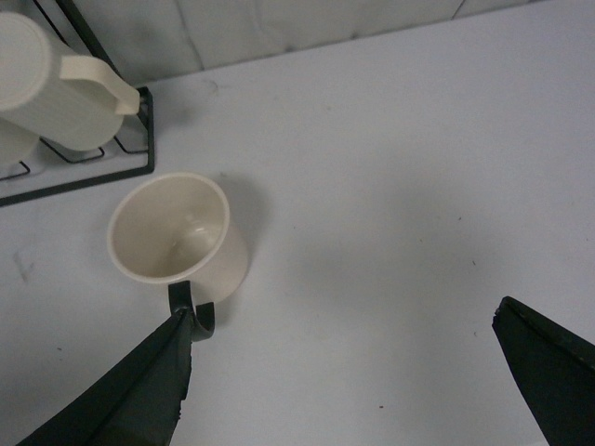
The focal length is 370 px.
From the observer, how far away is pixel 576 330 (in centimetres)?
29.6

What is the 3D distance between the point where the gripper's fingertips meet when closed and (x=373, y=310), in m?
0.231

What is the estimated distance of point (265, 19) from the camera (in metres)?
0.422

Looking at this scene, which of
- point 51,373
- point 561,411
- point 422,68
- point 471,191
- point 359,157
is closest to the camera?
point 561,411

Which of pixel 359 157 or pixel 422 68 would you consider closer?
pixel 359 157

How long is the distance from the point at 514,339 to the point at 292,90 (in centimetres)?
41.2

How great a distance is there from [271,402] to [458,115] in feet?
1.154

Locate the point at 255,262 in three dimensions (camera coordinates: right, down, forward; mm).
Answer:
(-40, 33, 349)

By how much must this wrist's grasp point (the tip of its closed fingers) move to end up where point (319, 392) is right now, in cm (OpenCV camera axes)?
(0.9, 10.9, 19.2)

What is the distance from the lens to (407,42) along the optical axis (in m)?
0.472

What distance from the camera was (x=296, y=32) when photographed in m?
0.451

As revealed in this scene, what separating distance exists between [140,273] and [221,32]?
0.300m

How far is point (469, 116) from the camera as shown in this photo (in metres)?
0.408

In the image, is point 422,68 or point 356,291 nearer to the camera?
point 356,291

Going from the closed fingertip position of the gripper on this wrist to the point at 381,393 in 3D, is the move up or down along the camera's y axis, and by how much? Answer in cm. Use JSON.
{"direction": "down", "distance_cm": 10.8}

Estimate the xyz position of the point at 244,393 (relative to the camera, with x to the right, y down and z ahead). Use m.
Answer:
(-0.043, 0.134, 0.297)

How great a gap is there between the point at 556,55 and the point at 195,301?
19.44 inches

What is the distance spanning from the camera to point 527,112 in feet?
1.323

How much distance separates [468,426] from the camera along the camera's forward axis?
27.3cm

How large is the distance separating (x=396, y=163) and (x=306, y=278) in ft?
0.515

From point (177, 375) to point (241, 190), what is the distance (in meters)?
0.311

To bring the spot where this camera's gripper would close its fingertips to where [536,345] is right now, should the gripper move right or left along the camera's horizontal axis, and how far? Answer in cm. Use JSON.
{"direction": "right", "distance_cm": 4.6}

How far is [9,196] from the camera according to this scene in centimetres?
39.9

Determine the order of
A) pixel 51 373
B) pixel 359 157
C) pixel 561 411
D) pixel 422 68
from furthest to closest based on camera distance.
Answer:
1. pixel 422 68
2. pixel 359 157
3. pixel 51 373
4. pixel 561 411

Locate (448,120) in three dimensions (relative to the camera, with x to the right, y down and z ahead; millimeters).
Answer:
(167, -119, 408)

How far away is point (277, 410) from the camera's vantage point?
0.289 metres

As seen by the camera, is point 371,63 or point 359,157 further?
point 371,63
